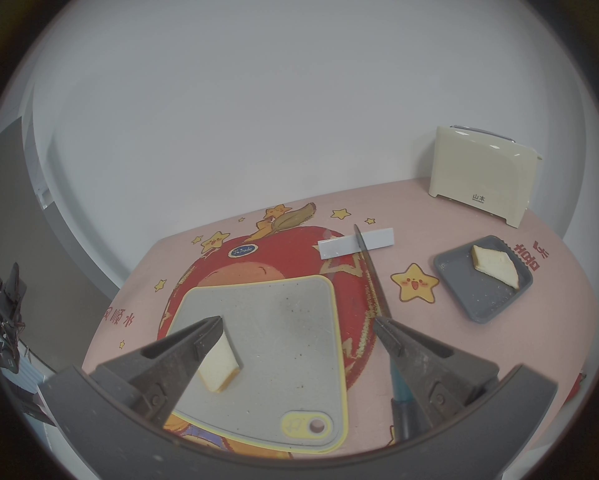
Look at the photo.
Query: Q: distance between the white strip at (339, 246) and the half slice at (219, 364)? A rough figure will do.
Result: 22 centimeters
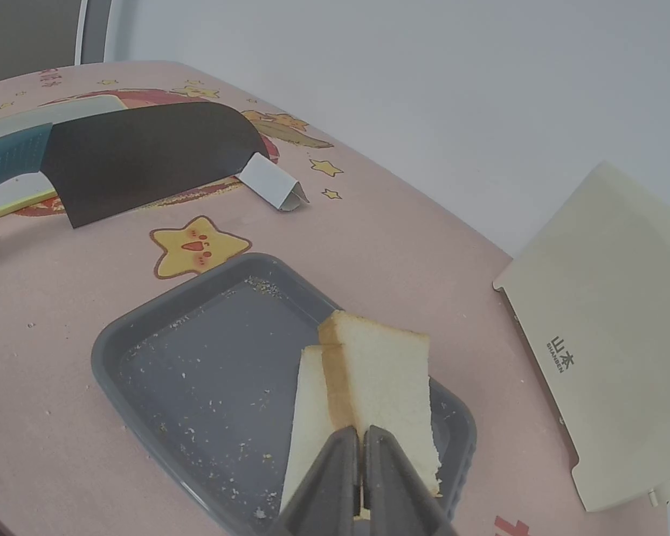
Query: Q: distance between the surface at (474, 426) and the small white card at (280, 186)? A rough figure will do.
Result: 21 centimeters
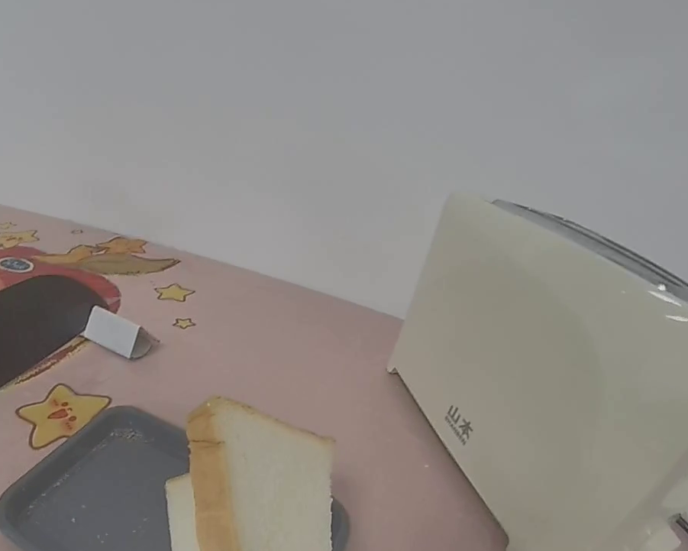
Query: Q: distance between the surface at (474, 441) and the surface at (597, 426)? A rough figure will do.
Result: 8 centimeters
